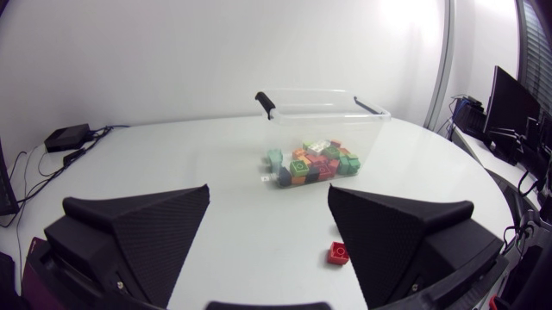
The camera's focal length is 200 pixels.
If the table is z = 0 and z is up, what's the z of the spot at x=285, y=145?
It's 11.8 centimeters up.
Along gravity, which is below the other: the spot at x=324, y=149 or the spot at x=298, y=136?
It's the spot at x=324, y=149.
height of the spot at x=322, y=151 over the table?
It's 9.3 centimeters up.
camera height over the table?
The camera is at 29.8 centimeters.
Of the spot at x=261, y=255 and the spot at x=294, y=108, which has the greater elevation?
The spot at x=294, y=108 is higher.
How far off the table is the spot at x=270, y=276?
It's 0.0 centimeters up.
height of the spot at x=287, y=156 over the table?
It's 9.2 centimeters up.
